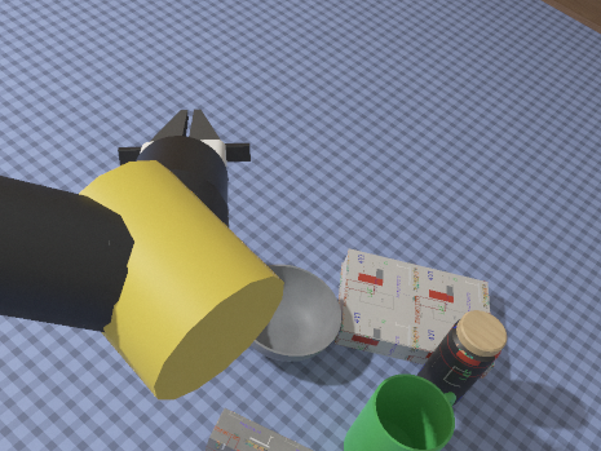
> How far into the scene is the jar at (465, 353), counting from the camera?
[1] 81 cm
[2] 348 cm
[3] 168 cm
1
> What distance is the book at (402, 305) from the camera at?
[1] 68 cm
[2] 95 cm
2
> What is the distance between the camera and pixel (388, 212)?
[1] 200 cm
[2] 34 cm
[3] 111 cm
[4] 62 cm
3
